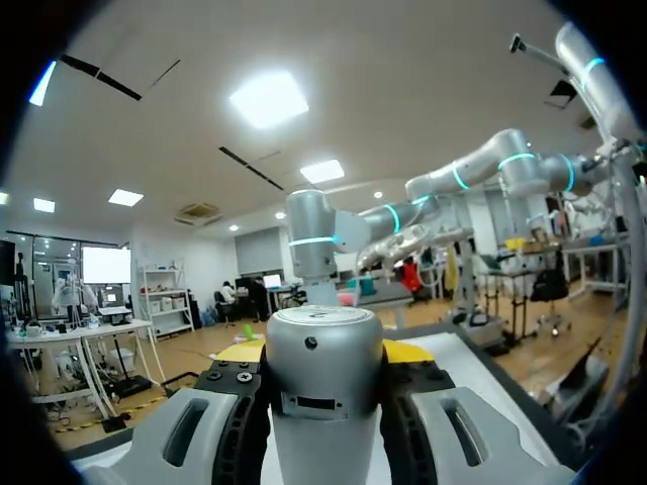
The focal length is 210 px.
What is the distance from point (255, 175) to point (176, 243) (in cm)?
307.9

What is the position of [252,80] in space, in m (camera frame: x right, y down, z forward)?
(-0.658, -1.466, 1.328)

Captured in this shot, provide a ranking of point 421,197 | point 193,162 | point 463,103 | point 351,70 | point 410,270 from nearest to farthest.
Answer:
1. point 421,197
2. point 351,70
3. point 463,103
4. point 193,162
5. point 410,270

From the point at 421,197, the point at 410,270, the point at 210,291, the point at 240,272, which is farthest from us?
the point at 240,272

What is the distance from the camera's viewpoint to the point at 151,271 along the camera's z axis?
333.8cm

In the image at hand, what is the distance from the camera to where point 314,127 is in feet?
7.27

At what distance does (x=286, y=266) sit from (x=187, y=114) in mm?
4568

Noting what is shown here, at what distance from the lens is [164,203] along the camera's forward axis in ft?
10.01

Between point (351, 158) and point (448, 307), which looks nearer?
point (351, 158)

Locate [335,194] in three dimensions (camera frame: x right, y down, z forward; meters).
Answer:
(0.132, -1.126, 4.244)

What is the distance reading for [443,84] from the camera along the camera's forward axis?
1.48 meters

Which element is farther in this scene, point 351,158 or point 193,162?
point 351,158

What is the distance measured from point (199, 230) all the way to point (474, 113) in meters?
6.20

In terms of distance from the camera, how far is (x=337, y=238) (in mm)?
491

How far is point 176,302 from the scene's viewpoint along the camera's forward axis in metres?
3.81

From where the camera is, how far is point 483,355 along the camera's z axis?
14.44 inches

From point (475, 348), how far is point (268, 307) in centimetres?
539.3

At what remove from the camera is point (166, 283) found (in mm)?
3925

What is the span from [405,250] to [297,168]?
225.9cm

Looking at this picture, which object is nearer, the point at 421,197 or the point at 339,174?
the point at 421,197

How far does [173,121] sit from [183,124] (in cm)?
12.9

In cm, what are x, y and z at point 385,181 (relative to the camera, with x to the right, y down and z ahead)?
(110.5, -133.1, 390.4)

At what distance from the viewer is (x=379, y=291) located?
2.10 m
